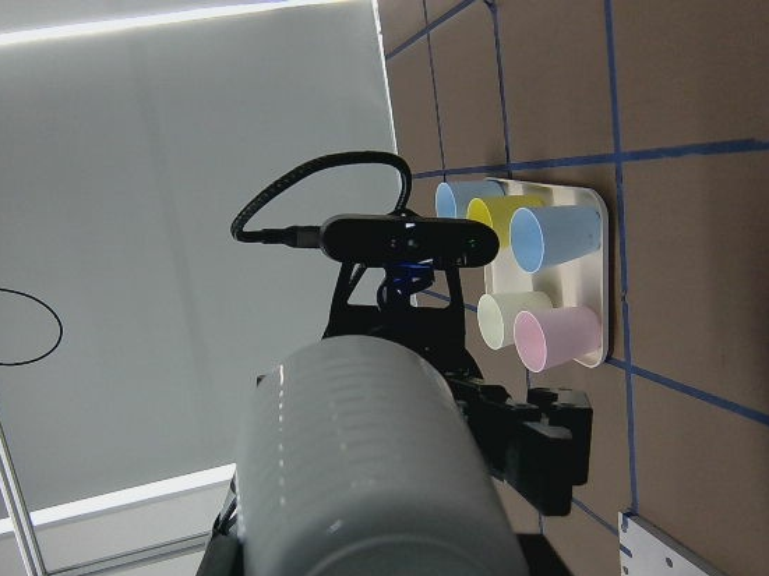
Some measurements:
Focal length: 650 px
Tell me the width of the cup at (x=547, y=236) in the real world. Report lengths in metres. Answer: The width of the cup at (x=547, y=236) is 0.064 m.
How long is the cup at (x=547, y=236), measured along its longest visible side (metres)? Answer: Measured along its longest side, the cup at (x=547, y=236) is about 0.100 m.
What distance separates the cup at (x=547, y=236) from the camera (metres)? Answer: Along the camera's viewing axis, the cup at (x=547, y=236) is 0.712 m out.
